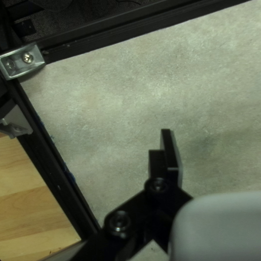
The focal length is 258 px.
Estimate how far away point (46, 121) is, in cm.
25.0
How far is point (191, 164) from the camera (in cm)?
28.1
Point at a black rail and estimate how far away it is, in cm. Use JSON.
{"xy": [145, 24], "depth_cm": 20.9}
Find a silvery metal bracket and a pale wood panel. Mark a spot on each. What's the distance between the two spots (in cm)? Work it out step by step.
Silvery metal bracket: at (19, 60), depth ≈ 21.3 cm
Pale wood panel: at (14, 193), depth ≈ 29.9 cm
Difference in the image plane ≈ 13.9 cm
Depth difference = 29.9 - 21.3 = 8.6 cm
Straight-line distance = √(difference in the image plane² + depth difference²) = √(13.9² + 8.6²) = 16.3 cm
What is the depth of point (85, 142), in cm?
26.3
